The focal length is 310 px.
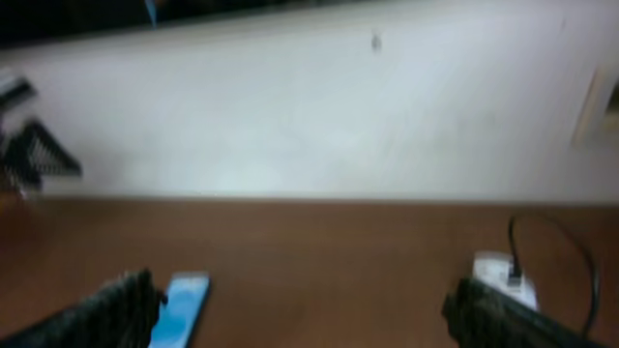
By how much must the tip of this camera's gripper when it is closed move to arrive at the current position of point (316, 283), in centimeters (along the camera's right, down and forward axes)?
(1.7, 15.0, 42.9)

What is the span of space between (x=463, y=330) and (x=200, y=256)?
23.41 inches

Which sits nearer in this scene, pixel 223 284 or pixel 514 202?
pixel 223 284

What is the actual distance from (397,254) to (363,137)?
23.9cm

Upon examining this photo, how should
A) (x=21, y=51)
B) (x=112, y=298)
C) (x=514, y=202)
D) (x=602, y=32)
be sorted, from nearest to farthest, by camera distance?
(x=112, y=298), (x=602, y=32), (x=514, y=202), (x=21, y=51)

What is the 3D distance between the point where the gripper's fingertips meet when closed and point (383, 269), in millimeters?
472

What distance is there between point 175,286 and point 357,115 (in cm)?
46.0

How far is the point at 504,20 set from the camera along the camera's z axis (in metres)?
0.49

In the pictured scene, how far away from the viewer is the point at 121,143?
0.77 meters

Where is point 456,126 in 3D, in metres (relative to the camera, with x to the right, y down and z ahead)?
(0.284, -0.089, 0.595)

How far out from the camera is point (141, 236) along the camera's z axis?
0.69 meters

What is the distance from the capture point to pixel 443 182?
664 millimetres

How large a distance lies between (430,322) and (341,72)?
0.43 meters

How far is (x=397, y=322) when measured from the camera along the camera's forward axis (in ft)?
1.47

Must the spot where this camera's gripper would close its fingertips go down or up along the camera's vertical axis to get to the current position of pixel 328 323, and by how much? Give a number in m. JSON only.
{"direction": "down", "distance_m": 0.186}

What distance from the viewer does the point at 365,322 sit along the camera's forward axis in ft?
1.49

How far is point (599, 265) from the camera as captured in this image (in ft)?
1.57

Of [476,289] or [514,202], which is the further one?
[514,202]

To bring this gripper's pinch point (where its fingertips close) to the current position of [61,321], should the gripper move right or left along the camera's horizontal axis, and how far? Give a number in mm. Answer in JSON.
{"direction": "left", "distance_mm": 49}

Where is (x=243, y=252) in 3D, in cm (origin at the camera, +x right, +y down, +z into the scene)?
(-12.2, 15.4, 60.6)

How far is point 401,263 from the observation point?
1.756 feet

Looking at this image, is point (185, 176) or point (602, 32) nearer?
point (602, 32)

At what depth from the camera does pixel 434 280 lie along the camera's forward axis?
1.630ft

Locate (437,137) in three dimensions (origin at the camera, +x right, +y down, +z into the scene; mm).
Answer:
(257, -69, 614)

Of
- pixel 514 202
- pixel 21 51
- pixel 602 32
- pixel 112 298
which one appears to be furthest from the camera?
pixel 21 51

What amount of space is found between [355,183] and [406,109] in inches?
7.81

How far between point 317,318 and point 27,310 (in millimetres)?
522
